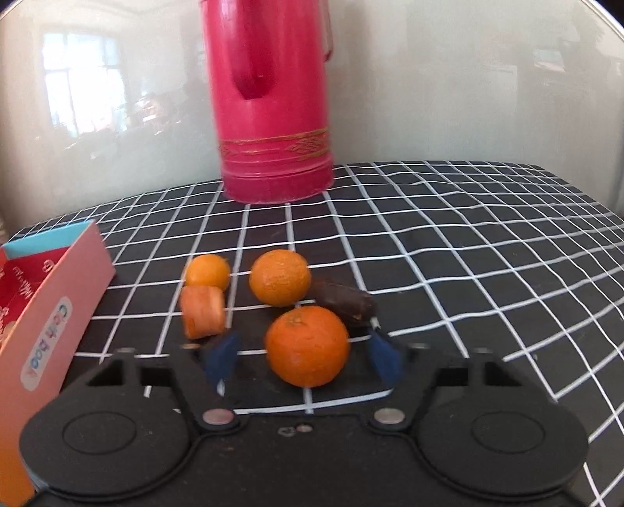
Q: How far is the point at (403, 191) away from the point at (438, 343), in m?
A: About 0.228 m apart.
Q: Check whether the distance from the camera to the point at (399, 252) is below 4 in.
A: no
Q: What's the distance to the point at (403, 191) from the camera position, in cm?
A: The point at (403, 191) sits about 33.1 cm away.
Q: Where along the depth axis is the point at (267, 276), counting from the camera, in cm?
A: 17.4 cm.
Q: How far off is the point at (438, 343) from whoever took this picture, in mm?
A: The camera is 152 mm from the point at (438, 343).
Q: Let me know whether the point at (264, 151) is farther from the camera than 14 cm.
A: yes
